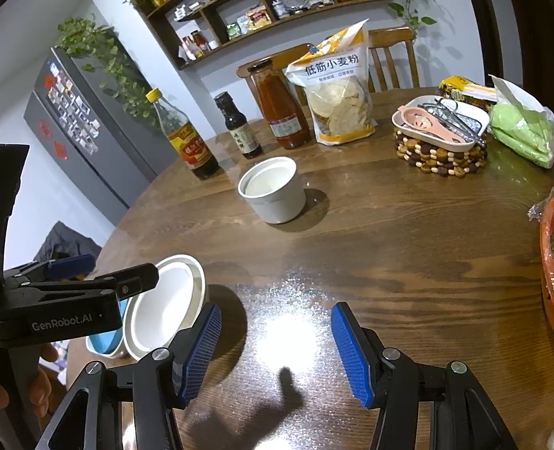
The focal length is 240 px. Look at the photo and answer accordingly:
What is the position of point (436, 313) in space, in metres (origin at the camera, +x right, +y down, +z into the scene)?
(0.149, 0.078, 0.178)

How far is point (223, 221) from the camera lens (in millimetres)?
403

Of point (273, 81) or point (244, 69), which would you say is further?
point (244, 69)

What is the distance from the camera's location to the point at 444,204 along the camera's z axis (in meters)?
0.250

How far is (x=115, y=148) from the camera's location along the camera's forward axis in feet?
3.722

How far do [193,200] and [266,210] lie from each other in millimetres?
254

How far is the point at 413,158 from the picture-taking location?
1.009ft

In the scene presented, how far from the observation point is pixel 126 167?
4.073 feet

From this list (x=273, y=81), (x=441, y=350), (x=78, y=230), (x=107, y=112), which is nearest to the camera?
(x=441, y=350)

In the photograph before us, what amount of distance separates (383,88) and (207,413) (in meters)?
1.359

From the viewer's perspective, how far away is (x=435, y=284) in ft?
0.645

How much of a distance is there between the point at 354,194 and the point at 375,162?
0.081m

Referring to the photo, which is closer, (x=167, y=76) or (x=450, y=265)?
(x=450, y=265)

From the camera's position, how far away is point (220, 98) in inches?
16.79

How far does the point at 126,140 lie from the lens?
3.784 ft

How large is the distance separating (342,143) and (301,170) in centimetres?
9.8

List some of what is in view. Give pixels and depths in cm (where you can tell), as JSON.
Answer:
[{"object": "small bowl", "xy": [273, 189]}, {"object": "large bowl", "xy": [165, 310], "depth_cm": 29.4}]

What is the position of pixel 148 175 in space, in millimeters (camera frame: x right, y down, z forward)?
(-777, -314, 1311)
